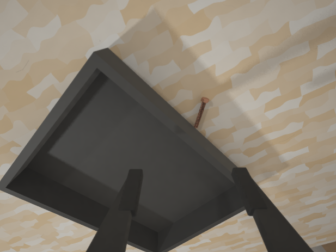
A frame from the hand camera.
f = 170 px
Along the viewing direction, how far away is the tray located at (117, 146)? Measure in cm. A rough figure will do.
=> Around 17 cm
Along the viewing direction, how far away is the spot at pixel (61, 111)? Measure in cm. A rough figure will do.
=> Around 12 cm
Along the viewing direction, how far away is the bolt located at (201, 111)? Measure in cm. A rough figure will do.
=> Around 15 cm
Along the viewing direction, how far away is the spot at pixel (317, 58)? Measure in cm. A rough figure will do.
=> Around 13 cm
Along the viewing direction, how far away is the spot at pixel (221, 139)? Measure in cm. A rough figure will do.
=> Around 17 cm
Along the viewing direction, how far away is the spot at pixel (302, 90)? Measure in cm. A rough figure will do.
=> Around 15 cm
